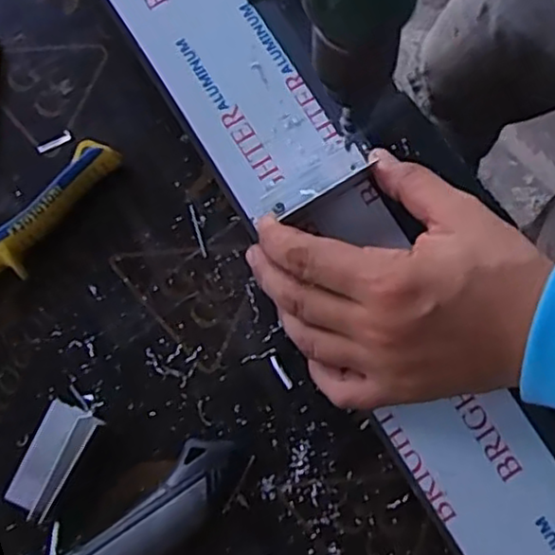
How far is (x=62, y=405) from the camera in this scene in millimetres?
397

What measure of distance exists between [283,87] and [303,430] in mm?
192

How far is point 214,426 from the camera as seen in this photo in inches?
15.57

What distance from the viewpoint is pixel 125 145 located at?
1.413 ft

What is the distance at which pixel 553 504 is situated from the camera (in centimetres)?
32.9

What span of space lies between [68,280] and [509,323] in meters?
0.26

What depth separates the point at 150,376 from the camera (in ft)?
1.32

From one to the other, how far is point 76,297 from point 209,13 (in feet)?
0.59

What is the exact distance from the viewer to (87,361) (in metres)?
0.41

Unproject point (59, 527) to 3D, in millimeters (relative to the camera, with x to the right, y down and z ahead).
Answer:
(-121, 138, 385)

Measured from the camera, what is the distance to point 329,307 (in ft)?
1.02

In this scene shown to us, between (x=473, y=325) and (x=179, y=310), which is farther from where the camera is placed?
(x=179, y=310)

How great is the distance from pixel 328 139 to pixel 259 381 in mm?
145

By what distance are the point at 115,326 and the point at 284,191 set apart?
13.7cm

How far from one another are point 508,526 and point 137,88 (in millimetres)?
333

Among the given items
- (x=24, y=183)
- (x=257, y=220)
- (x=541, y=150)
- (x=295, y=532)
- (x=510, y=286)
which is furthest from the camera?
(x=541, y=150)

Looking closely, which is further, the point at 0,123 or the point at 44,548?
the point at 0,123

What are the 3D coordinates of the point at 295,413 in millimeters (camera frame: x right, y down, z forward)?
(10, 79, 398)

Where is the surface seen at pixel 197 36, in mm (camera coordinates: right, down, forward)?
(-42, -128, 364)

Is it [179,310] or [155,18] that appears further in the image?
[179,310]

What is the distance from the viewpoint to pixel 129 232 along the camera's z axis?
0.42 metres

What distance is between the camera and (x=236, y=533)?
385 mm

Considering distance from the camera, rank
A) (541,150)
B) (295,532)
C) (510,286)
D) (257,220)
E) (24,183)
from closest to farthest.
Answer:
(510,286) → (257,220) → (295,532) → (24,183) → (541,150)
